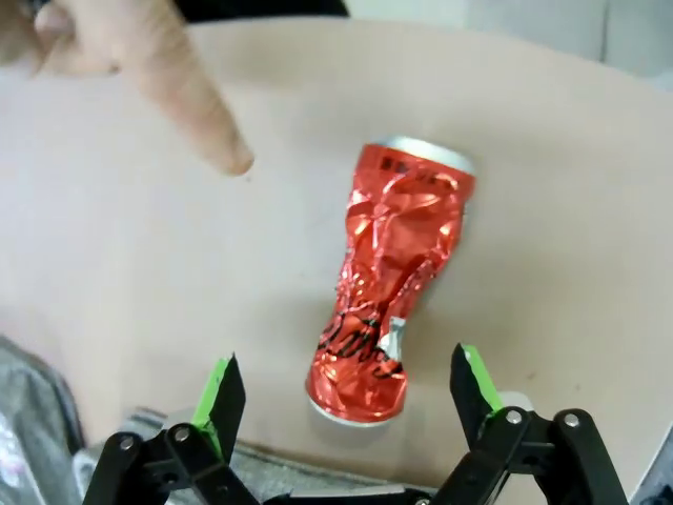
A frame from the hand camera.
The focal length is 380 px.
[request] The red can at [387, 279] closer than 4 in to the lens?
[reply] No
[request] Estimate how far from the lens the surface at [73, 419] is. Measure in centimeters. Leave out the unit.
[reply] 28.3
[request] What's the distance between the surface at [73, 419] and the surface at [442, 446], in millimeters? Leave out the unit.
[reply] 325
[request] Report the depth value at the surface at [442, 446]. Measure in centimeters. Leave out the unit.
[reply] 20.9
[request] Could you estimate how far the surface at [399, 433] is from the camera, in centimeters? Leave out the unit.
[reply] 21.4
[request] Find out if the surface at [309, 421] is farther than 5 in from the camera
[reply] Yes
